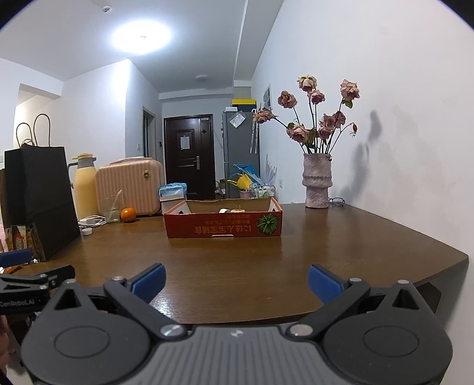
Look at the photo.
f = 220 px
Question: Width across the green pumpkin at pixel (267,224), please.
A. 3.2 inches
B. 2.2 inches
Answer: B. 2.2 inches

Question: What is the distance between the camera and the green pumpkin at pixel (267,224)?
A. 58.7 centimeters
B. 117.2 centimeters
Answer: A. 58.7 centimeters

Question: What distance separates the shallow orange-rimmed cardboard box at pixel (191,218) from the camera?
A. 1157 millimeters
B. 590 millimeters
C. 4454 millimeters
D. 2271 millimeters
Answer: B. 590 millimeters

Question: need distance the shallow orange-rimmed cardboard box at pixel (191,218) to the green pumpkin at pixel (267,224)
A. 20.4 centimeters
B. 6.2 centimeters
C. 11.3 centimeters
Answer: A. 20.4 centimeters

